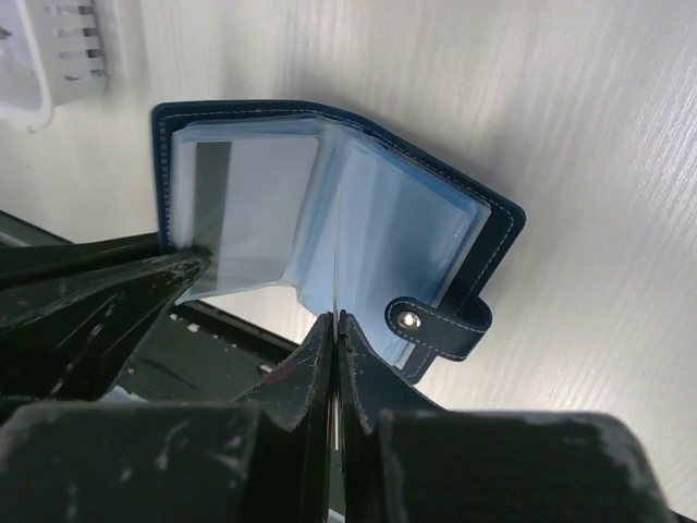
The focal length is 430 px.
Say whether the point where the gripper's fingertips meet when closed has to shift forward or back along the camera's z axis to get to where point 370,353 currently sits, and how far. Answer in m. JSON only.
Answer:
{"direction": "back", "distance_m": 0.045}

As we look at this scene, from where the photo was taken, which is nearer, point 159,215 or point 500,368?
point 159,215

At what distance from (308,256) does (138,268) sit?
76mm

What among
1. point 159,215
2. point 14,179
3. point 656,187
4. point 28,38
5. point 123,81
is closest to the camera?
point 656,187

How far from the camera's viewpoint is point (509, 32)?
0.142 m

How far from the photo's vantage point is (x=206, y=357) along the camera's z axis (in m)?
0.308

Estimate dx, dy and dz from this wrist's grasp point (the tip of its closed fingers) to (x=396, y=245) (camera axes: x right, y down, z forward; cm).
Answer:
(2.4, -2.8, 2.9)

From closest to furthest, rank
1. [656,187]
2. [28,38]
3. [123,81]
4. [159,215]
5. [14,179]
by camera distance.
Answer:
[656,187] < [159,215] < [28,38] < [123,81] < [14,179]

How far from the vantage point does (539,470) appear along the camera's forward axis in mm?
31

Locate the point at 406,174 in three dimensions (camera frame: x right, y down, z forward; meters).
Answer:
(0.022, -0.034, 0.162)

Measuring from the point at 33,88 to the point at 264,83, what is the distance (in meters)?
0.148

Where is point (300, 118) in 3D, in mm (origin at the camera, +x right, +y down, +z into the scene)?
(-19, -57, 166)

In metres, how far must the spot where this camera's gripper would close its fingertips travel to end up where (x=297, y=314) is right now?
0.104

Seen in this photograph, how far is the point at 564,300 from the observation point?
0.568 ft

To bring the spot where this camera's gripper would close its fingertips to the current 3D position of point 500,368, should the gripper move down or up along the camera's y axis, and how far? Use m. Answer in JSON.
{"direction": "down", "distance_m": 0.029}

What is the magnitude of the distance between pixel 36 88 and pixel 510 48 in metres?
0.251

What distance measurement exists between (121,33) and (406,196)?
0.175 metres

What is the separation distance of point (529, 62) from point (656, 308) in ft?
0.335

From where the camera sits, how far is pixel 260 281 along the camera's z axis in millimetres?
217

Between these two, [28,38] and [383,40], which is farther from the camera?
[28,38]

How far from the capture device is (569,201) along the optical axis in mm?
156

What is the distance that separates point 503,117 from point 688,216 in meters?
0.070

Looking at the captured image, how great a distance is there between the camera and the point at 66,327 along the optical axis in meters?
0.161

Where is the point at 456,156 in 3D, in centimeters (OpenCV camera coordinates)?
(4.3, -4.3, 16.8)

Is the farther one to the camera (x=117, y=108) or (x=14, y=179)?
(x=14, y=179)

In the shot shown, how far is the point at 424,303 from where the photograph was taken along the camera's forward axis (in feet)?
0.518

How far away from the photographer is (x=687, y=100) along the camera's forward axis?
0.129 meters
